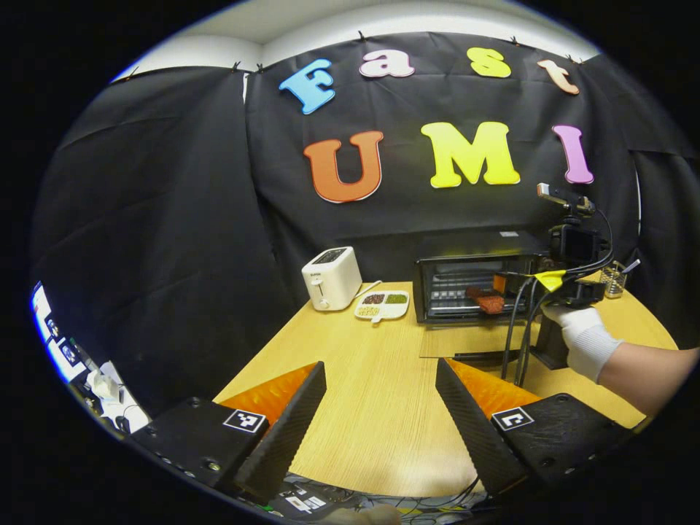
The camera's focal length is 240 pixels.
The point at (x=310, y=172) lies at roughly 80 cm from the camera.
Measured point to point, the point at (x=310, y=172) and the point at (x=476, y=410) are 88 cm apart.
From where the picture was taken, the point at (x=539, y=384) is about 25 cm away.
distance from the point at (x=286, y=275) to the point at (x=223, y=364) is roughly 49 cm
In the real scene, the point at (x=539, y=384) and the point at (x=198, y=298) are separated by 93 cm, point to point.
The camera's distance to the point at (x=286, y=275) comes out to 94 cm.
